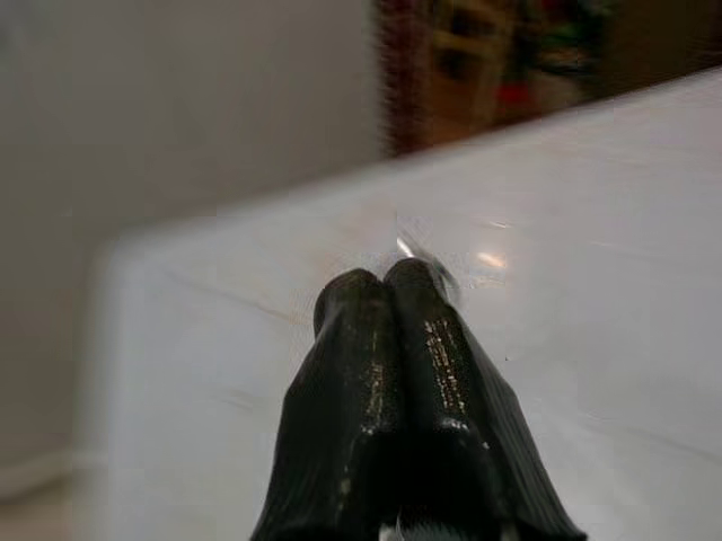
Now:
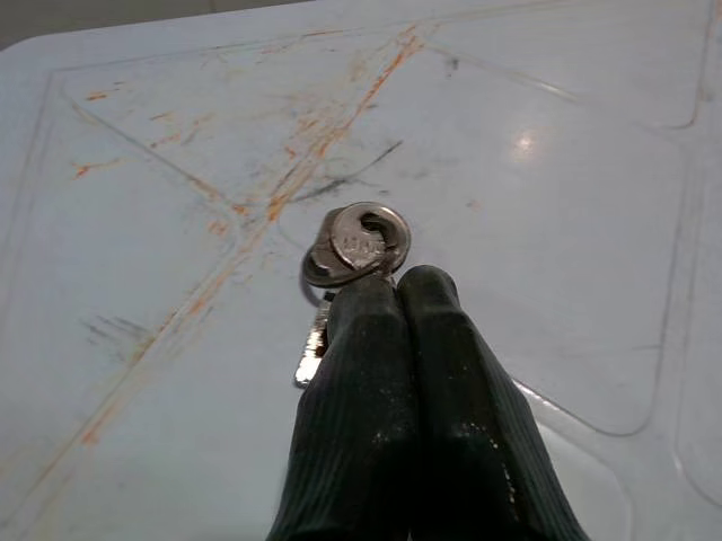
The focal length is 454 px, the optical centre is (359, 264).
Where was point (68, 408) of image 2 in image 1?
[233, 419]
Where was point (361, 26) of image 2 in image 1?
[353, 197]
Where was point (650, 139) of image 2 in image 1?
[533, 236]
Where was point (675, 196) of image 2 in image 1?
[550, 264]
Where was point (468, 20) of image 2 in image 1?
[418, 185]
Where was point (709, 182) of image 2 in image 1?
[567, 253]
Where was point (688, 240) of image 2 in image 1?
[559, 285]
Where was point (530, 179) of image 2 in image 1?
[468, 267]
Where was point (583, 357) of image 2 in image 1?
[509, 350]
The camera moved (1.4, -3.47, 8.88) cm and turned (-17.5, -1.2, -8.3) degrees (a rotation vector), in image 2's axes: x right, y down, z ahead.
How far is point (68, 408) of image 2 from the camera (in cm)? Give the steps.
Same point in image 1: (233, 419)
Lens distortion: small
Without the rotation = (233, 419) rotated by (17.5, 1.2, 8.3) degrees = (239, 257)
Shift in x = 239 - 68 = 171 px
Pixels from centre = 239 - 359 = -120 px
Depth = (focal length · move right - pixels from centre · move ahead) / shift = (454 · 1.4 - (-120) · 8.88) / 171 = (635.6 - (-1065.6)) / 171 = 1701.2 / 171 = 9.9 cm
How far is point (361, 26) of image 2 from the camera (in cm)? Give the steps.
Same point in image 1: (353, 197)
Lens distortion: small
Without the rotation = (353, 197) rotated by (17.5, 1.2, 8.3) degrees = (384, 45)
Shift in x = 384 - 361 = 23 px
Pixels from centre = 384 - 359 = 25 px
Depth = (focal length · move right - pixels from centre · move ahead) / shift = (454 · 1.4 - 25 · 8.88) / 23 = (635.6 - 222) / 23 = 413.6 / 23 = 18.0 cm
